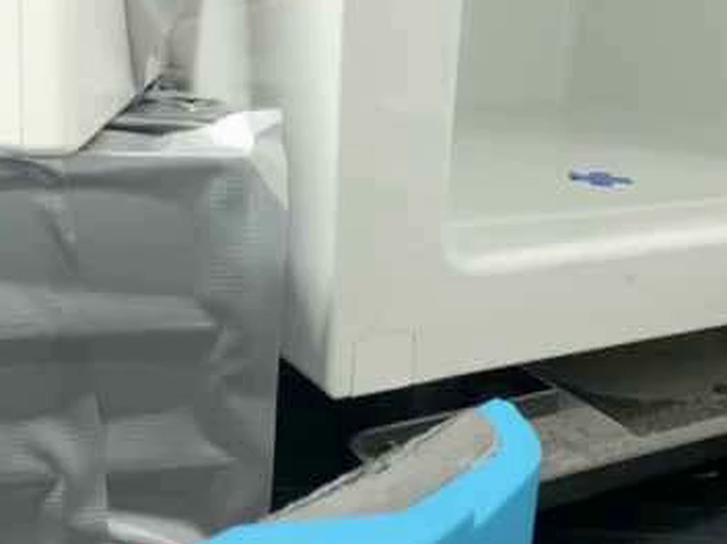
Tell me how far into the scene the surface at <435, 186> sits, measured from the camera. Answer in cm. 23.0 cm.
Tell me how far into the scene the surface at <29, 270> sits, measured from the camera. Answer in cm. 19.2 cm.
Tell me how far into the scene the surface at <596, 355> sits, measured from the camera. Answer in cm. 32.5 cm.
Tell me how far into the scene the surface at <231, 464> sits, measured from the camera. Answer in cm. 21.7 cm.
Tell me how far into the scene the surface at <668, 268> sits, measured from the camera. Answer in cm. 28.1 cm.
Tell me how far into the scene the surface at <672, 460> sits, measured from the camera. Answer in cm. 24.4 cm.
